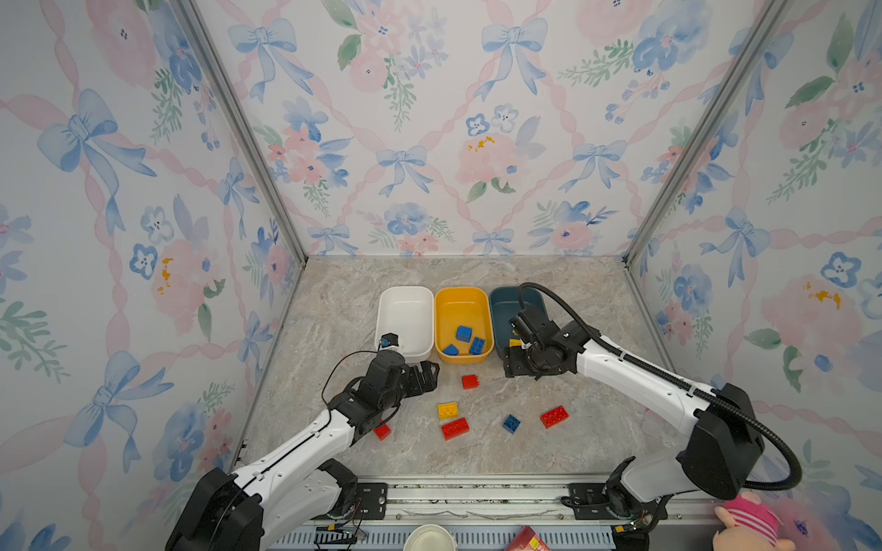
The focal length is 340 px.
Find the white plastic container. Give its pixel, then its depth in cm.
(408, 311), 109.3 cm
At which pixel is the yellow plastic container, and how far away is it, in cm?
(471, 307), 108.1 cm
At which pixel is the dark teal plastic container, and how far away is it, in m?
(506, 302), 1.094 m
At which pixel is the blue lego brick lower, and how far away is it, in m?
(464, 334), 1.012 m
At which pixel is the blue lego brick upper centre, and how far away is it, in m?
(477, 345), 0.986 m
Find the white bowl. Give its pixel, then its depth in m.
(417, 540), 0.615 m
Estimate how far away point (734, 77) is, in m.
0.788
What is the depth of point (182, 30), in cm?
70.9
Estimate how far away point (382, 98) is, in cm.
85.9
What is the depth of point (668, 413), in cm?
47.5
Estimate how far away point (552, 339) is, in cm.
59.3
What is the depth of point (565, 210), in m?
1.121
